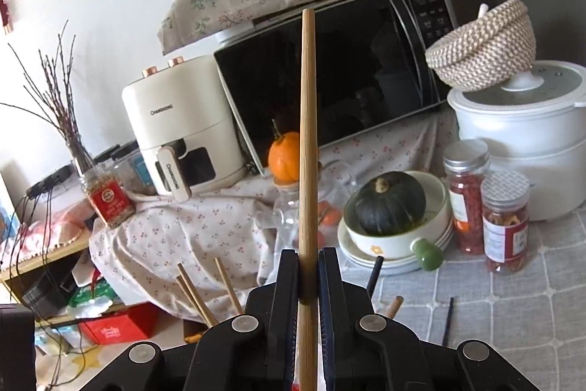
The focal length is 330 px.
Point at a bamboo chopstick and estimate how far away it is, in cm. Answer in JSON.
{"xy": [307, 322], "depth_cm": 11.0}
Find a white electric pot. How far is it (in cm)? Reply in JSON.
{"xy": [536, 120], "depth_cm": 31.7}
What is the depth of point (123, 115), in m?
0.88
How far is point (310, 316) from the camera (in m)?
0.11
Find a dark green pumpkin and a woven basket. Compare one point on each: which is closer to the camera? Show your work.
Dark green pumpkin: pixel (390, 205), depth ≈ 41.5 cm
Woven basket: pixel (486, 50), depth ≈ 35.7 cm
Compare the depths: 35.7 < 41.5
Closer to the camera: woven basket
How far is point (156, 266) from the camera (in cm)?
68.0
